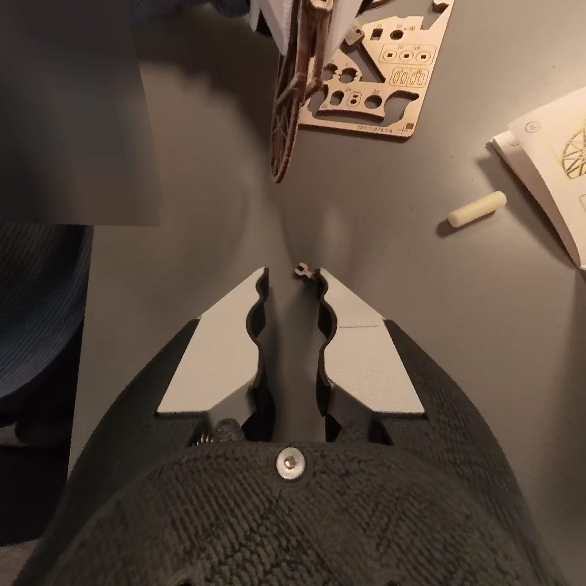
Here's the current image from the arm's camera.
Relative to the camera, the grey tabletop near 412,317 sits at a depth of 0.141 m.
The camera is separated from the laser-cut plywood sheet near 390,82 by 0.170 m.
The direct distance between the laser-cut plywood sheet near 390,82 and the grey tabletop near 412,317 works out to 0.162 m.
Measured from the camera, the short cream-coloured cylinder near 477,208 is 0.137 m away.
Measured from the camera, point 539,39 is 0.157 m away.
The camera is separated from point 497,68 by 0.159 m.
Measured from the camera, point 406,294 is 0.144 m away.
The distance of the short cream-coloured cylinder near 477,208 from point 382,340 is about 0.109 m.
